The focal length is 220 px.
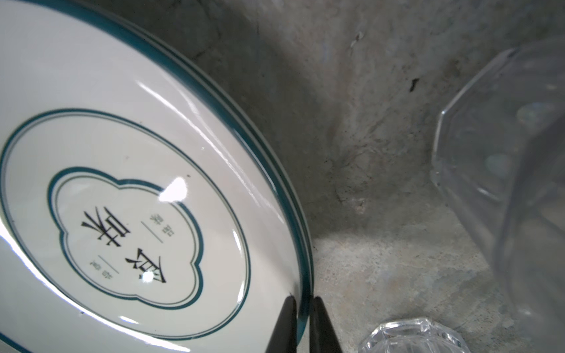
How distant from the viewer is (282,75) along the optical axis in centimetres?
9.0

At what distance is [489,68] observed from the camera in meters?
0.075

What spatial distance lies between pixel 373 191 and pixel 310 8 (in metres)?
0.073

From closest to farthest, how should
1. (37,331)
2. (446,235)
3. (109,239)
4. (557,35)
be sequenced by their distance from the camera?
(557,35) → (446,235) → (109,239) → (37,331)

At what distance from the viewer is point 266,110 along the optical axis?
9.6cm

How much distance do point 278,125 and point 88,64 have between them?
66mm

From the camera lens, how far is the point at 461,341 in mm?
120

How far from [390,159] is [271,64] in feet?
0.202

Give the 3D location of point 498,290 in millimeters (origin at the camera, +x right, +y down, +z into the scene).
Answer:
(115, 57, 108)

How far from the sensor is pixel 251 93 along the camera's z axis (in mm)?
95

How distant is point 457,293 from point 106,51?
182 millimetres

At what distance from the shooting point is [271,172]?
0.077 m

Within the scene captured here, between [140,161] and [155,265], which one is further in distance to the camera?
[155,265]

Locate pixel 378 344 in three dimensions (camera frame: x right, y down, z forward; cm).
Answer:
(5.9, 9.7, 13.0)

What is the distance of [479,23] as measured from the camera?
0.072 metres

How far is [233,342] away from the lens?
0.131 meters

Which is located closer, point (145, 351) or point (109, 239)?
point (109, 239)

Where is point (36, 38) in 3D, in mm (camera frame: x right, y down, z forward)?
(-75, -40, 77)

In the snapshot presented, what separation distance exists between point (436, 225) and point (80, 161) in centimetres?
16.4

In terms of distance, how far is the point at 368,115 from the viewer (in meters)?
0.089

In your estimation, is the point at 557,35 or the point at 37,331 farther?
the point at 37,331

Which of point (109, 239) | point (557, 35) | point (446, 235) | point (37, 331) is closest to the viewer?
point (557, 35)

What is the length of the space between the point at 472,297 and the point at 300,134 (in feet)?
0.411
